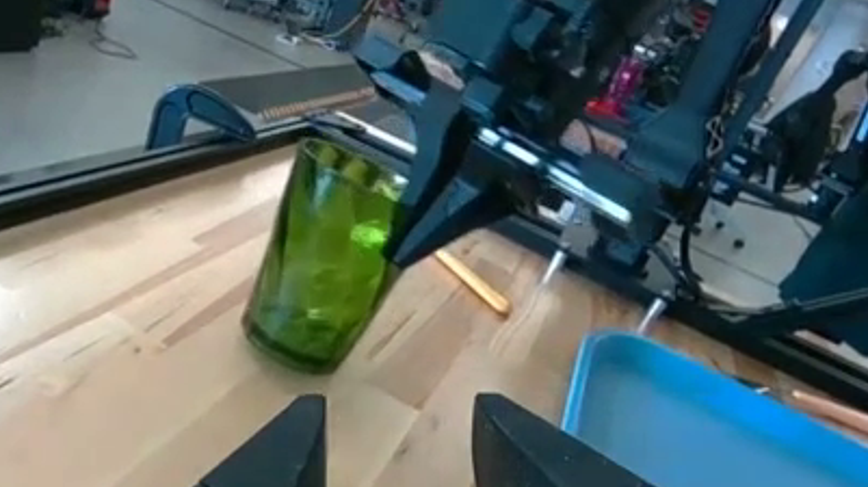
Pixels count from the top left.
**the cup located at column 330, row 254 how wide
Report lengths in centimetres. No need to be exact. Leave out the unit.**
7

